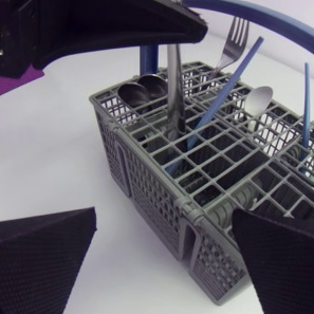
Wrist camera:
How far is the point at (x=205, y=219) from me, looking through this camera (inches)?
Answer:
5.1 in
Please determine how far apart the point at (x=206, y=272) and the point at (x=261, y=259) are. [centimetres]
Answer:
11.2 cm
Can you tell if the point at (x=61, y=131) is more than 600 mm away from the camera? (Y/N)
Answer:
N
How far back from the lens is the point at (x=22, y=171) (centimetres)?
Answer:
32.4 cm
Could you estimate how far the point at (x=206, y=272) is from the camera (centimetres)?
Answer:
17.3 cm
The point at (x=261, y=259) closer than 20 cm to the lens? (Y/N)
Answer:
Y
